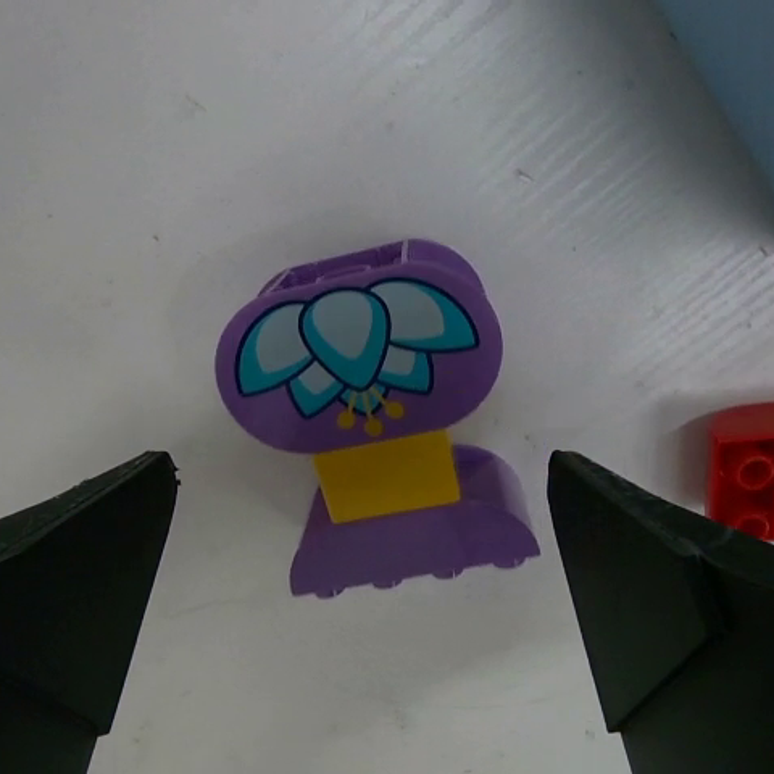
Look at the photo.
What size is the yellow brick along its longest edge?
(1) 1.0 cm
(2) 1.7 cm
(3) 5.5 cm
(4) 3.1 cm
4
